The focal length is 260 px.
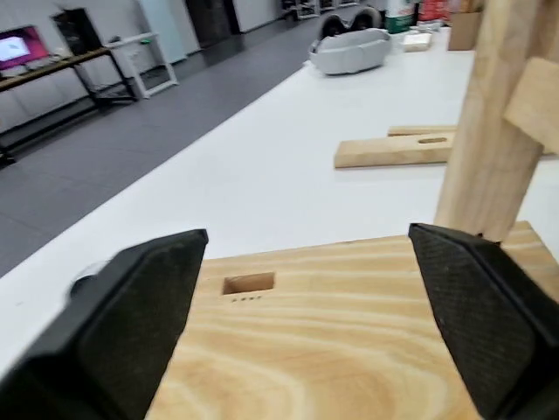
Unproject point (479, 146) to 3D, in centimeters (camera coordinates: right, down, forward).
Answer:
(8.0, -3.3, 11.3)

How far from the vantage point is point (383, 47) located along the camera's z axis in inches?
23.06

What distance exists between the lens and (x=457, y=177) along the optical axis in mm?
126

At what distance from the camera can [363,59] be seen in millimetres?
585

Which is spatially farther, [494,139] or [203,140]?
[203,140]

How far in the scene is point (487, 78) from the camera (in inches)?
3.91

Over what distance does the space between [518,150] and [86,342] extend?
0.502ft

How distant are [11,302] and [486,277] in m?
0.40

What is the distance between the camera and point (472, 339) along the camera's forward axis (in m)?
0.07

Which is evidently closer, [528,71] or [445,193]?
[528,71]

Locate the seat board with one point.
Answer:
(332, 350)

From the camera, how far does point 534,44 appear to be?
0.287 ft

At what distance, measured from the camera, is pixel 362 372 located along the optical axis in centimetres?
14.2

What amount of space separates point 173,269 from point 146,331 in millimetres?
18

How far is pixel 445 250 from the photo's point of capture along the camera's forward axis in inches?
2.98

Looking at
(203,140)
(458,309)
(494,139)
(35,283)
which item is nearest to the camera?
(458,309)

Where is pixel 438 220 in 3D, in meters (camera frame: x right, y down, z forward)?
(0.081, -0.002, 0.147)

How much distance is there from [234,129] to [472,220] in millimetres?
467
